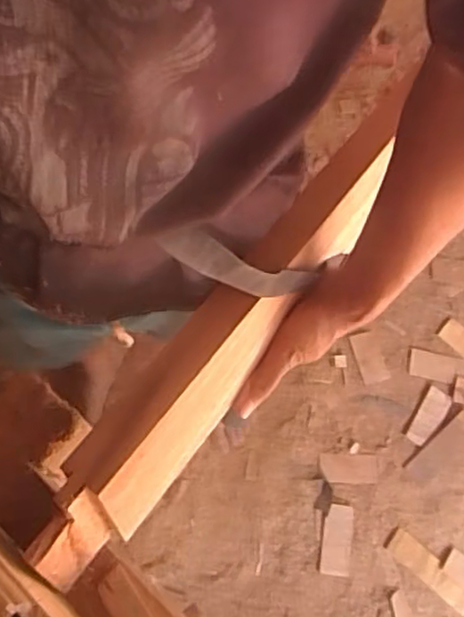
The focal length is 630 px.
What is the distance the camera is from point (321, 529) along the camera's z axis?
116.1 centimetres

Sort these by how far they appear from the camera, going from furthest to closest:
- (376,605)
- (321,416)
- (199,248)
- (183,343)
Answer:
1. (321,416)
2. (376,605)
3. (183,343)
4. (199,248)

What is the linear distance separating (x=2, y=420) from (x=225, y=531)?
0.727 metres

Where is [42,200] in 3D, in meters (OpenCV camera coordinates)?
(-0.086, -0.049, 0.285)

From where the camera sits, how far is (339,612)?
1.118 m

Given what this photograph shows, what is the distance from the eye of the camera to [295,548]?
115.1cm

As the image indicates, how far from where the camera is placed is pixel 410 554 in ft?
3.833

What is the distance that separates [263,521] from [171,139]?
99.6cm

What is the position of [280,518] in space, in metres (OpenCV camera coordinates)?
(0.088, 0.389, 1.165)

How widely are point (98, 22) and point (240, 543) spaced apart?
106.1cm

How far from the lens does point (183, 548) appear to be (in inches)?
43.93

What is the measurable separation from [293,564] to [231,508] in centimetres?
15.0

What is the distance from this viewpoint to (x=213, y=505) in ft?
3.765

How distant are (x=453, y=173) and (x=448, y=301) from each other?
106.4 cm

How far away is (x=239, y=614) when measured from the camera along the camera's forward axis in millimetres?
1092

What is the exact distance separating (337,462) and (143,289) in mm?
881

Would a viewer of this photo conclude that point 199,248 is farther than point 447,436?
No

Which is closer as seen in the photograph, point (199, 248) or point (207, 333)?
point (199, 248)

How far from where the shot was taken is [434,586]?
3.776 ft

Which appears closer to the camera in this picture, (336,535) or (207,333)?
(207,333)

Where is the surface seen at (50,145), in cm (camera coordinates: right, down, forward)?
(-7.8, -7.0, 27.0)

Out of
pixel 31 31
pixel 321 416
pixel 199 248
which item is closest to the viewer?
pixel 31 31

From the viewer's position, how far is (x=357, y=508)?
3.931ft
